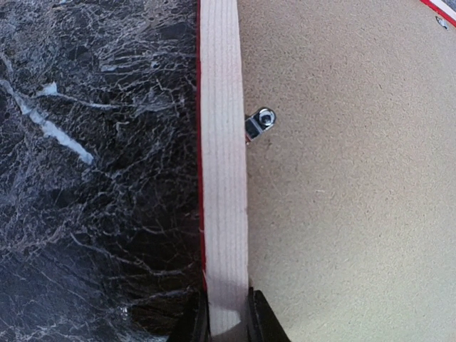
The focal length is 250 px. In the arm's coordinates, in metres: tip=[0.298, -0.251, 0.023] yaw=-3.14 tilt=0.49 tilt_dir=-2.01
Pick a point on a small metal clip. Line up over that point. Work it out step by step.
Small metal clip: pixel (258, 122)
Going straight down, the gripper lands at: (227, 301)
Offset right in the image ≈ 0.015 m
Offset up in the image ≈ 0.074 m
Image right, in the arm's axes = (cos(yaw), sin(yaw)) = (cos(-3.14), sin(-3.14)) = (-1.000, -0.002)
Image up, in the arm's axes = (-sin(yaw), cos(yaw)) = (0.002, -1.000)
Move = offset right × image right + offset up × image up = 0.015 × (-1.000, -0.002) + 0.074 × (0.002, -1.000) = (-0.015, -0.074) m
Target = tip + move = (0.298, -0.251) + (-0.015, -0.074) = (0.283, -0.325) m
Distance to move = √((-0.015)² + (-0.074)²) = 0.076 m
Lined up before moving (within 0.02 m)? 0.076 ≥ 0.02, so no
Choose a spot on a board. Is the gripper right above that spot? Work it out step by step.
Board: pixel (221, 100)
Going straight down, the gripper lands at: (227, 301)
Offset right in the image ≈ -0.003 m
Offset up in the image ≈ 0.081 m
Image right, in the arm's axes = (cos(yaw), sin(yaw)) = (cos(-3.14), sin(-3.14)) = (-1.000, -0.002)
Image up, in the arm's axes = (-sin(yaw), cos(yaw)) = (0.002, -1.000)
Move = offset right × image right + offset up × image up = -0.003 × (-1.000, -0.002) + 0.081 × (0.002, -1.000) = (0.003, -0.081) m
Target = tip + move = (0.298, -0.251) + (0.003, -0.081) = (0.301, -0.332) m
Distance to move = √(0.003² + (-0.081)²) = 0.081 m
Lined up (within 0.02 m)? 0.081 ≥ 0.02, so no
